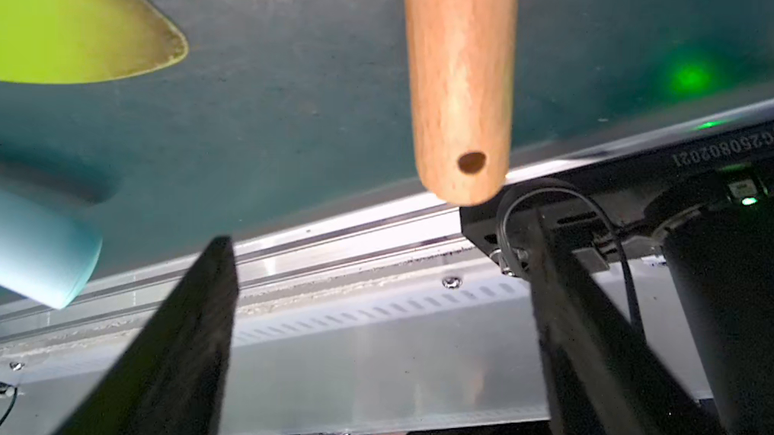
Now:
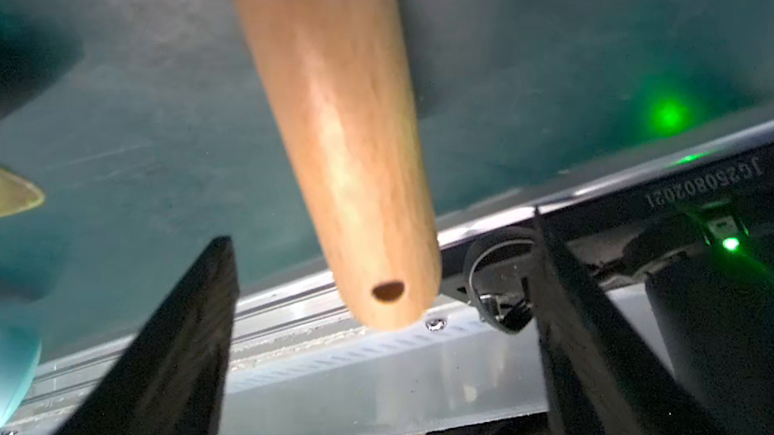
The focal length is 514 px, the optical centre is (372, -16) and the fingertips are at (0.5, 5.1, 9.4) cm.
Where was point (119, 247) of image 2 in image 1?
[191, 152]
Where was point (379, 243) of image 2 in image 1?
[476, 110]
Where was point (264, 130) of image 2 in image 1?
[354, 36]
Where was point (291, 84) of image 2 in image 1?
out of view
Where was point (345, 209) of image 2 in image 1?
[456, 72]
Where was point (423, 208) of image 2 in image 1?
[510, 92]
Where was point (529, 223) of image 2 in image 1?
[562, 175]
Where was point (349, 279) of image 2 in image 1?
[440, 147]
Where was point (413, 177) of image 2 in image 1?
[509, 57]
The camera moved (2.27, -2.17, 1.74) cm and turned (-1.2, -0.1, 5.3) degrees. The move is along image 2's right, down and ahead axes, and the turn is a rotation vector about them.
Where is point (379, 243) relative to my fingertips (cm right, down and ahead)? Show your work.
In image 1: (476, 110)
Lens distortion: small
Corrected for the turn = (476, 110) rotated by (1.2, 0.1, -5.3) degrees = (487, 89)
Parallax in y = 89 − 243 = -154 px
Pixels from centre = 89 − (-16) = 105 px
Depth = (focal length × move down − pixels from centre × move ahead) / parallax = (514 × (-2.17) − 105 × 1.74) / (-154) = (-1115.38 − 182.7) / (-154) = -1298.08 / (-154) = 8.4 cm
Right of the camera ≈ 0.1 cm
Down from the camera ≈ 4.0 cm
Offset = (right, down, depth) − fingertips = (0.1, 4.0, 8.4) − (0.5, 5.1, 9.4) = (-0.4, -1.1, -1.0) cm
Between the fingers? maybe
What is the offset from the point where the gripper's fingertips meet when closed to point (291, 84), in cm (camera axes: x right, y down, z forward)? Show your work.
In image 1: out of view, so can't triangulate
Depth by eye ≈ 7.7 cm
Right of the camera = (x − centre x) × depth / focal length = (291 − 372) × 7.7 / 514 = -1.2 cm
Down from the camera = (y − centre y) × depth / focal length = (84 − (-16)) × 7.7 / 514 = 1.5 cm
Offset = (right, down, depth) − fingertips = (-1.2, 1.5, 7.7) − (0.5, 5.1, 9.4) = (-1.7, -3.6, -1.7) cm
Between the fingers? no
